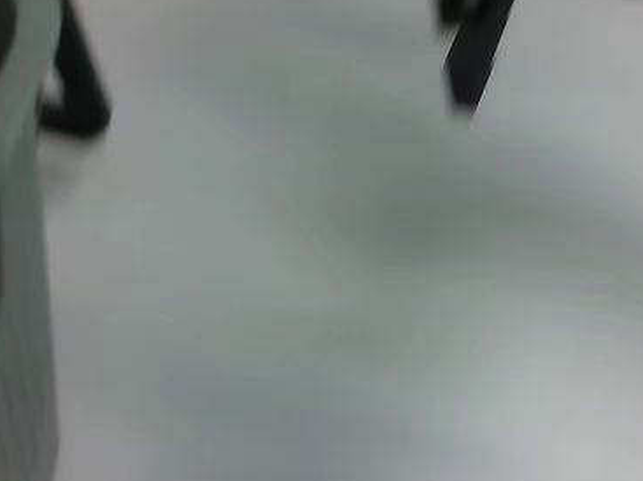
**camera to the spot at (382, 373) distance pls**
16.8 inches.

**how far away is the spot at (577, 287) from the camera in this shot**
18.4 inches.

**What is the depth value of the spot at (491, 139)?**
20.3 inches.

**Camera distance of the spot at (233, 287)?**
17.5 inches.

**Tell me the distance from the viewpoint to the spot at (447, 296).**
17.9 inches.

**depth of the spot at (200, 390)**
16.2 inches.

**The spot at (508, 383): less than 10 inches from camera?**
Nope.

